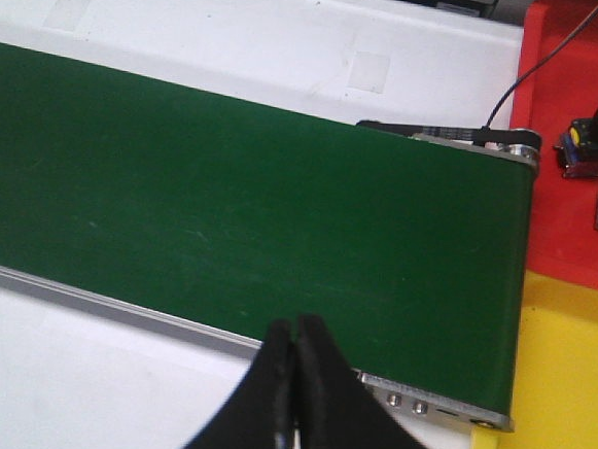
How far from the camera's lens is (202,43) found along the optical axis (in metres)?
0.442

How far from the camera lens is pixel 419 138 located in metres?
0.321

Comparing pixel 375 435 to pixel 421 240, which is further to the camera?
pixel 421 240

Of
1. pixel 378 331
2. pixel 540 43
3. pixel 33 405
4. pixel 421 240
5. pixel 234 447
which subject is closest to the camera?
pixel 234 447

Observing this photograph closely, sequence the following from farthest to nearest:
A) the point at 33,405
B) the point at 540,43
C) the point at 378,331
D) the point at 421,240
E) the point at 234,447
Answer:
the point at 540,43
the point at 33,405
the point at 421,240
the point at 378,331
the point at 234,447

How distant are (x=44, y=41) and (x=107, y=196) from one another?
0.229 m

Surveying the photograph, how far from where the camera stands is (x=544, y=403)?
318 mm

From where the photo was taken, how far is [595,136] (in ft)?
1.142

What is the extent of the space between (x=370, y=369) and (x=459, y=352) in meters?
0.047

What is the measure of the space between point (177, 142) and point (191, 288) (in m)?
0.097

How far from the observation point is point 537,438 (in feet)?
1.018

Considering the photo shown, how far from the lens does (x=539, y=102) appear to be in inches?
16.40

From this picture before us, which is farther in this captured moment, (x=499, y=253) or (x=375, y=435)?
(x=499, y=253)

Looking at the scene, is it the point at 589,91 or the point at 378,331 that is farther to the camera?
the point at 589,91

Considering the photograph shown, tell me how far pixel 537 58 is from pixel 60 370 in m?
0.413

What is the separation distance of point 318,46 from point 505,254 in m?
0.250

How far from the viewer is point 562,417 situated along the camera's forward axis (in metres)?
0.315

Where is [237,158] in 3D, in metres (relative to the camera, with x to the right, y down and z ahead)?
(-0.038, -0.041, 0.313)

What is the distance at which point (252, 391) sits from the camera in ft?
0.268

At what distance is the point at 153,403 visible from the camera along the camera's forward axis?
31.9 centimetres

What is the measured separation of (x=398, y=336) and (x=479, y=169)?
0.116 meters

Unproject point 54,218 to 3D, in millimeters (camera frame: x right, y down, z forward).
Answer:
(-142, -3, 295)

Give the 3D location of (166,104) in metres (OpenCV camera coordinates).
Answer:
(-0.086, -0.078, 0.328)
